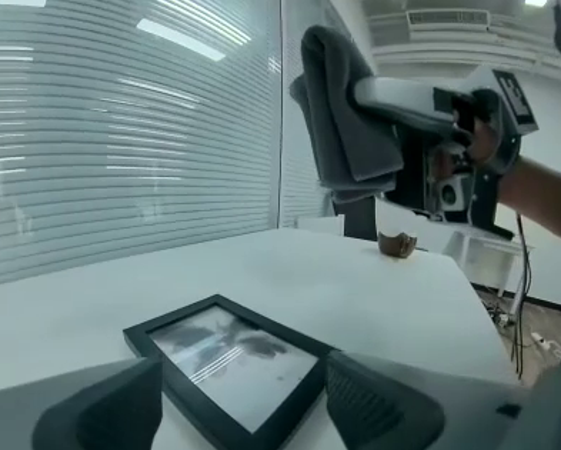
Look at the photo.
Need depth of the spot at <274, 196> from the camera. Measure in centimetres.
Estimated at 81.2cm.

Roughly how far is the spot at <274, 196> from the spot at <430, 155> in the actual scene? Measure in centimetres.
I get 64.7cm.

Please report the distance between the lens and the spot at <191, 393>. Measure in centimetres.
9.9cm from the camera.

